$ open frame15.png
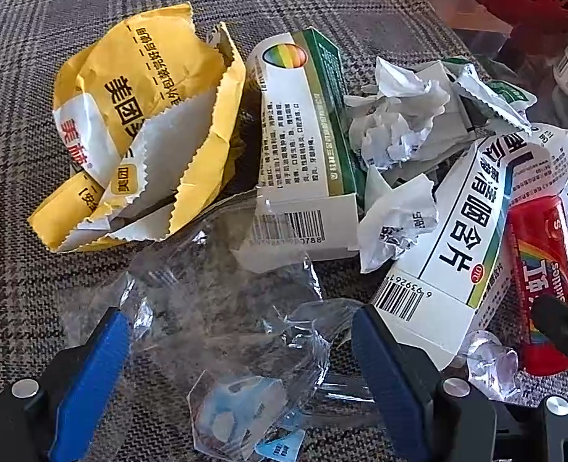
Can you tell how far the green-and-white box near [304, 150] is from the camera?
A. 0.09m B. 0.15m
B
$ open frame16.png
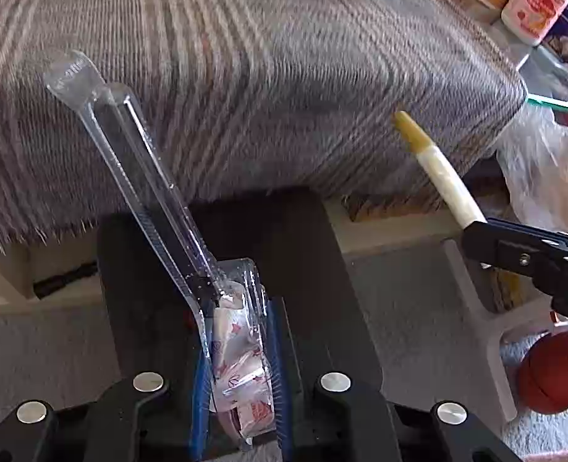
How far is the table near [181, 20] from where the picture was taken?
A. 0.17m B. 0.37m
A
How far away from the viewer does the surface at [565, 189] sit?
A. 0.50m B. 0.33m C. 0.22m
B
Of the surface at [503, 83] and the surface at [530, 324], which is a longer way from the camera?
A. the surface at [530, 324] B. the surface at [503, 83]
A
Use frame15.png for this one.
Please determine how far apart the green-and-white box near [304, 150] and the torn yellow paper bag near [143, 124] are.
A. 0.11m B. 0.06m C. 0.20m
B
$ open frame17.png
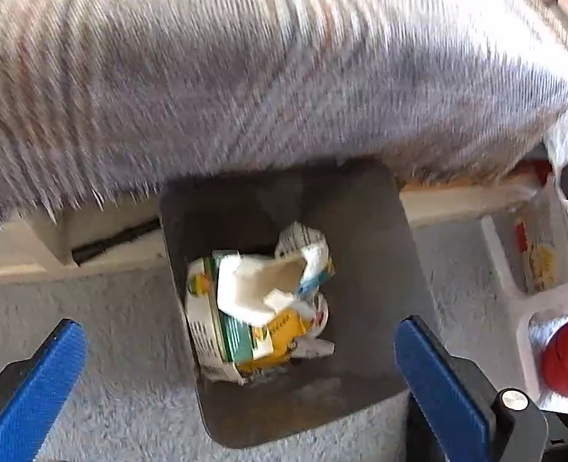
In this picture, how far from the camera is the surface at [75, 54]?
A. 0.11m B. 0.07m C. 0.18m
A
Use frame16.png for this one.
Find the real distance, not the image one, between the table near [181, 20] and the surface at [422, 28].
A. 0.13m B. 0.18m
B
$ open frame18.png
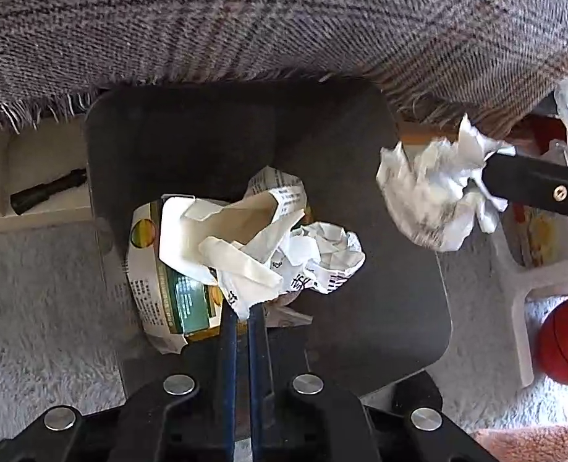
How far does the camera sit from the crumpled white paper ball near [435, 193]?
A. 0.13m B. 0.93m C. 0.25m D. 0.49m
A
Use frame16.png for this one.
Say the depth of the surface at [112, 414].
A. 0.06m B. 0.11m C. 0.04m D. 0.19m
A
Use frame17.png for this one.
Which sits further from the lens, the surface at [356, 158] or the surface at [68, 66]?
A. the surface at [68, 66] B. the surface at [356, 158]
B
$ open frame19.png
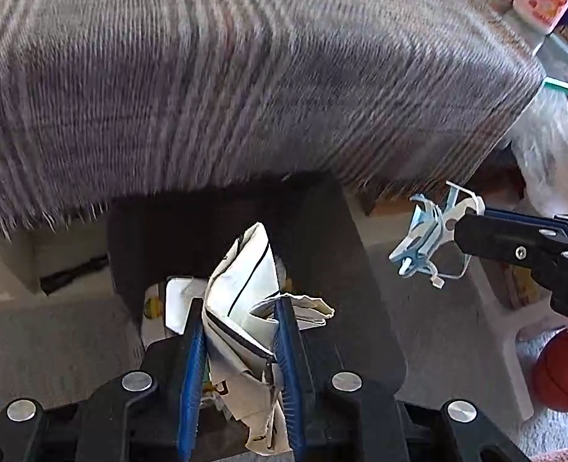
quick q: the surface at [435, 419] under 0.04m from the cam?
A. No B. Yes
A
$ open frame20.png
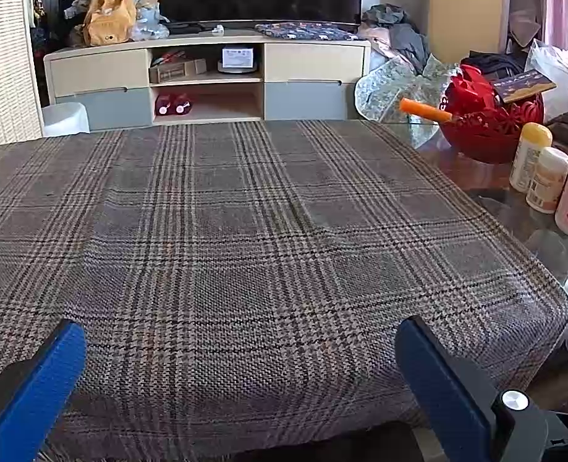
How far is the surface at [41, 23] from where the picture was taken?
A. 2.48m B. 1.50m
B
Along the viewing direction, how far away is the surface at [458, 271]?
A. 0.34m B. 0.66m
A
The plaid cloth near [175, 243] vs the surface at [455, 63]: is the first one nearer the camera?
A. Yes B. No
A
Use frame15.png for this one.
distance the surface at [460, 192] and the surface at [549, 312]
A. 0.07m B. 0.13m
A
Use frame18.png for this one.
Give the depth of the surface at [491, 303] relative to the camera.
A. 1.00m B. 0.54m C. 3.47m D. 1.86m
B
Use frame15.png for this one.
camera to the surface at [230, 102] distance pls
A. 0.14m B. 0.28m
A
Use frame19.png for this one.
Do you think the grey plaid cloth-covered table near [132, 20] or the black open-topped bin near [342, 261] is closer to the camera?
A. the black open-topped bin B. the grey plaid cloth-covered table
B
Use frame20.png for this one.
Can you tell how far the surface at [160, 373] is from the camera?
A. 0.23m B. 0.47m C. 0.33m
A
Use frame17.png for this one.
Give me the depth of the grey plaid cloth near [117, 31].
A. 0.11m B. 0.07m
A
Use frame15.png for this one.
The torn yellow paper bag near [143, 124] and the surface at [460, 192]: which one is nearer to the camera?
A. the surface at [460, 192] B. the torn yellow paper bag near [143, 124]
B
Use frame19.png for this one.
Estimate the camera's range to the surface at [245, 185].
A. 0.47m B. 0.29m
B
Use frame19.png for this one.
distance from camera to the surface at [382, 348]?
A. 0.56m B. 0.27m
B
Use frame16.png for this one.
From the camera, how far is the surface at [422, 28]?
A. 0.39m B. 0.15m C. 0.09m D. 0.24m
D
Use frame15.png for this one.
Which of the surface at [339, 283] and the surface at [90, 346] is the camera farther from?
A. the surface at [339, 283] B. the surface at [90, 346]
A
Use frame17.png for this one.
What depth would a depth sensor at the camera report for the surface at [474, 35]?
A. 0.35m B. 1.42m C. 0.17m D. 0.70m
C
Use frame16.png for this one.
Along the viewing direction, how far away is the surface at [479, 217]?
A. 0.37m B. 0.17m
B
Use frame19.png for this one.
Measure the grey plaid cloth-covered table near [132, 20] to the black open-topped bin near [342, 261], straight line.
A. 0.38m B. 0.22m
B
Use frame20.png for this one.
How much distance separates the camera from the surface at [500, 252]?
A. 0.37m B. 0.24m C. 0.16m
A
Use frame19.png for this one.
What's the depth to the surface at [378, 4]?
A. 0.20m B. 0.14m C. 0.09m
A
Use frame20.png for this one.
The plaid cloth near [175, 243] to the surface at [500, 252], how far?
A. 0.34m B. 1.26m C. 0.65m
A
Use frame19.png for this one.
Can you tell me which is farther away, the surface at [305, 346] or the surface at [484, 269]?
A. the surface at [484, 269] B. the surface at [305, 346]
A
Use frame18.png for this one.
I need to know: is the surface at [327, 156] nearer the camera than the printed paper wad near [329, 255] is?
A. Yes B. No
B
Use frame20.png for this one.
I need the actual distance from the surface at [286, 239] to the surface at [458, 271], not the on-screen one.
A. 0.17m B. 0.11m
A
